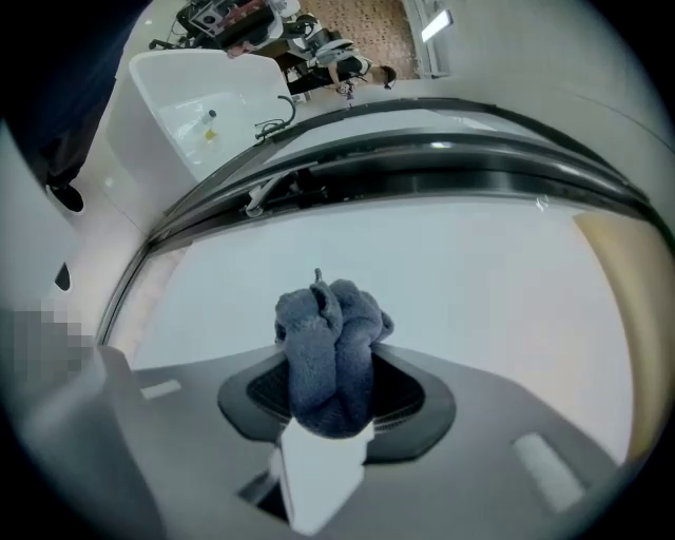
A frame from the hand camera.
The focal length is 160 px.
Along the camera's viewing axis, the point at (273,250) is 219 millimeters out.
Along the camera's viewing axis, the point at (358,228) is 194 millimeters out.
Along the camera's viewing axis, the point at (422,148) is 202 millimeters out.
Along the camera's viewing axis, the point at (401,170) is 223 millimeters out.
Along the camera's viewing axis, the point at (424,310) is 116 millimeters out.
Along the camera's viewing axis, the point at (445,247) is 144 millimeters out.
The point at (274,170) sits 310 millimeters from the camera.
